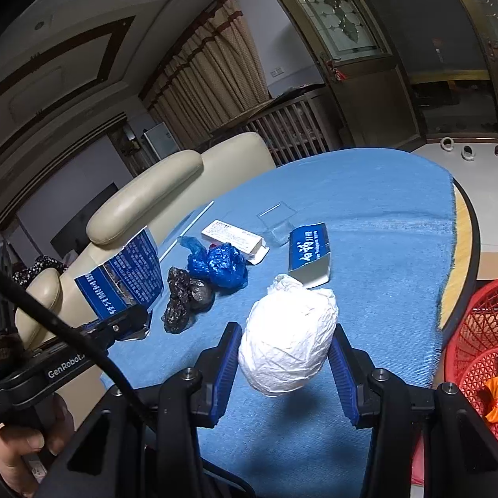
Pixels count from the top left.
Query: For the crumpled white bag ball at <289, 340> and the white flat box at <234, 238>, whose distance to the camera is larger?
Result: The white flat box lies farther out.
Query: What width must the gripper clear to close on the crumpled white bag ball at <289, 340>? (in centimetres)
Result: 3.9 centimetres
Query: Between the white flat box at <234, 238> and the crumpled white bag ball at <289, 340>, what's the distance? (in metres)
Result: I'd say 0.323 metres.
